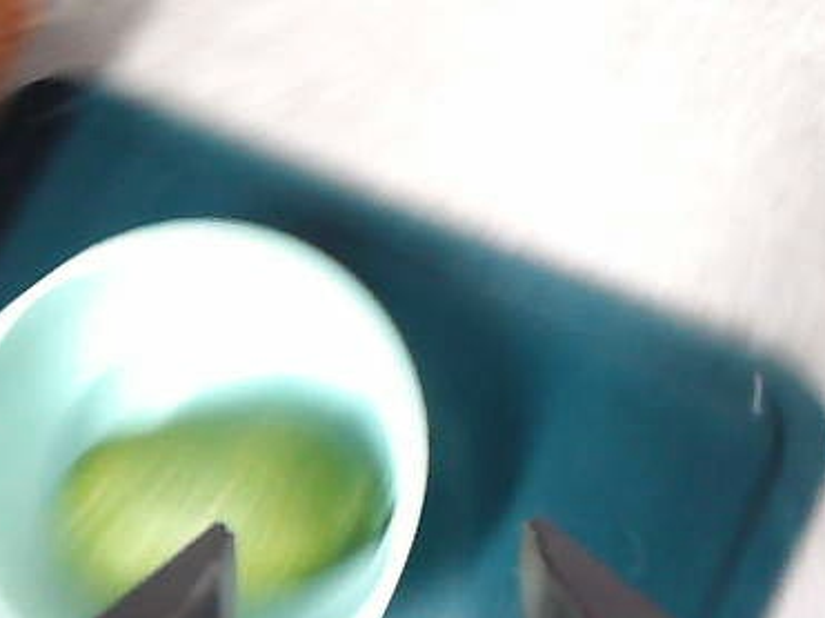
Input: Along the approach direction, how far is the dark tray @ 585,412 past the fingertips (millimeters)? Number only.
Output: 142
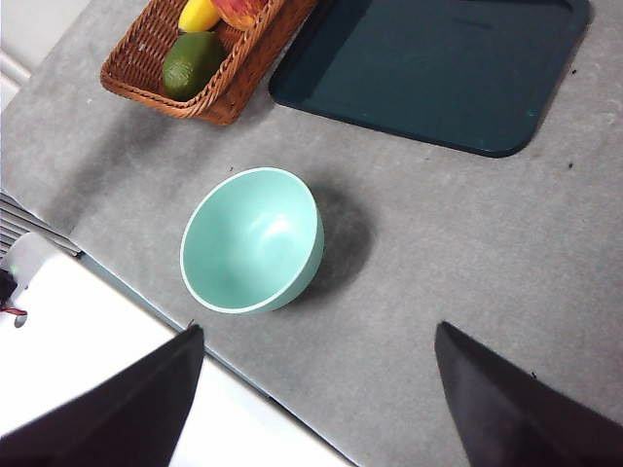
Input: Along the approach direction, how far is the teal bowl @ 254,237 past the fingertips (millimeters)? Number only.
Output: 259
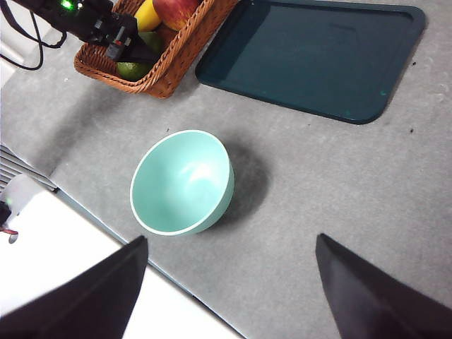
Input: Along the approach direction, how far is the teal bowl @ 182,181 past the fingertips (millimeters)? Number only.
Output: 256
